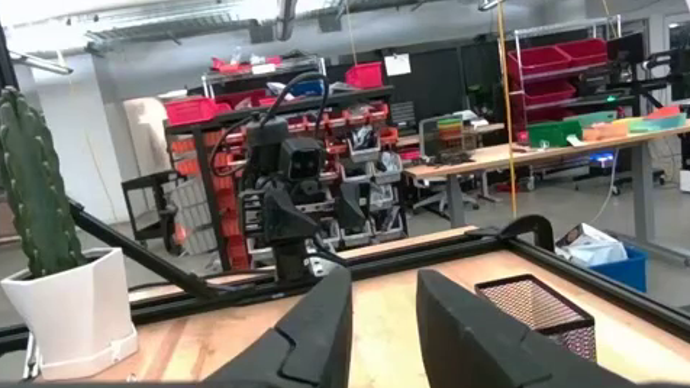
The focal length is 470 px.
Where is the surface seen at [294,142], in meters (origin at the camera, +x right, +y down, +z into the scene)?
(-0.065, -0.067, 0.611)

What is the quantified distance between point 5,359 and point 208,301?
1.039ft

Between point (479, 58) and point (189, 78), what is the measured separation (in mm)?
3105

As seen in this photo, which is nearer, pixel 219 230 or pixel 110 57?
pixel 219 230

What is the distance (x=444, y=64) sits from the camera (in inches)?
192.30

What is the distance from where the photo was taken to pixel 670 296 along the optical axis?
224.6 centimetres

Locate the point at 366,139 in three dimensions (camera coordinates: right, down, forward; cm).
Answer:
(10.0, -26.1, 227.4)

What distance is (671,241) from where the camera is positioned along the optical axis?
2909mm

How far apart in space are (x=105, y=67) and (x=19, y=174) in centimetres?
512.5

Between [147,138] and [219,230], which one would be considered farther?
[147,138]

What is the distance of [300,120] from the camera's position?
230.9 cm

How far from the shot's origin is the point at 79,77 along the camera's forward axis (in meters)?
4.850

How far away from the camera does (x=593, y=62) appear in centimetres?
455.8

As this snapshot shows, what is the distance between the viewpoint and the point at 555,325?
1.169 ft

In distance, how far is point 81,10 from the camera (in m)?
4.525

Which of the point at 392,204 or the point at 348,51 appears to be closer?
the point at 392,204

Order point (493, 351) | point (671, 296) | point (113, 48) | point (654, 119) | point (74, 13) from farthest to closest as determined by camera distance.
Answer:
point (113, 48), point (74, 13), point (654, 119), point (671, 296), point (493, 351)

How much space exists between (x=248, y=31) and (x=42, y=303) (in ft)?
16.379

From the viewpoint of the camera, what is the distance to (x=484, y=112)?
4809mm

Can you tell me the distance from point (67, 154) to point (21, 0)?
149.0 centimetres

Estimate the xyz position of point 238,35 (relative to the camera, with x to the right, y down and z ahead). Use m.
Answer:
(-1.162, -1.723, 5.113)

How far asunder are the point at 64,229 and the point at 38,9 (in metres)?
4.904

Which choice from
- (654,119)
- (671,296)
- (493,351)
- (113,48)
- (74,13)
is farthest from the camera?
(113,48)
